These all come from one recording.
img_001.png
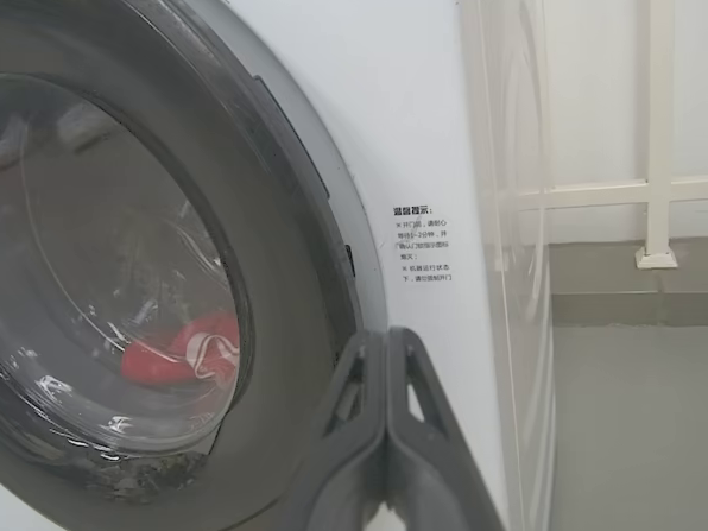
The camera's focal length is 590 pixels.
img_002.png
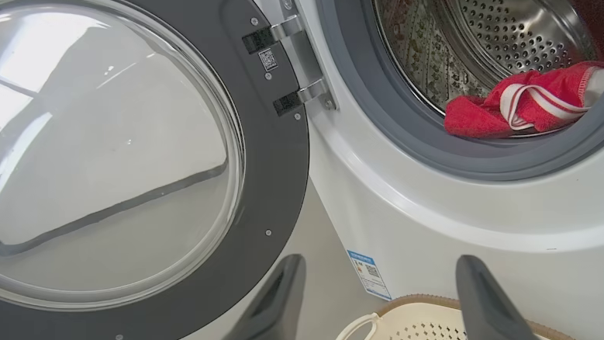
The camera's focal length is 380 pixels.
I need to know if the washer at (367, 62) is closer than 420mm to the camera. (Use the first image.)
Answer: Yes.
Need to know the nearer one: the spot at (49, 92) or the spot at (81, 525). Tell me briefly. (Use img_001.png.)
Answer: The spot at (49, 92) is nearer.
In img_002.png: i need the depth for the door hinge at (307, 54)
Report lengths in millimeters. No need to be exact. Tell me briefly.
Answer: The camera is 451mm from the door hinge at (307, 54).
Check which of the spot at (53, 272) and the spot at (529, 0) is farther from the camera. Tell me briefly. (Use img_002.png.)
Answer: The spot at (529, 0) is further away.
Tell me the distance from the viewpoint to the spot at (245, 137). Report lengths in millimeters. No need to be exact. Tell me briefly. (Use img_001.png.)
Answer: 275mm.
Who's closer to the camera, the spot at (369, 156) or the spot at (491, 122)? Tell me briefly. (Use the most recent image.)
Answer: The spot at (491, 122) is nearer the lens.
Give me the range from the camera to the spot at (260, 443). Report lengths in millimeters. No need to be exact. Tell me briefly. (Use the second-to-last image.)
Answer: Estimated at 373mm.
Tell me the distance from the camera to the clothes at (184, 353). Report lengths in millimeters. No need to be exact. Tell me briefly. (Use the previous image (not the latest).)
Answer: That's 514mm.
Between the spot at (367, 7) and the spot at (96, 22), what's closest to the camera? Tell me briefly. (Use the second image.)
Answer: The spot at (96, 22), by the look of it.
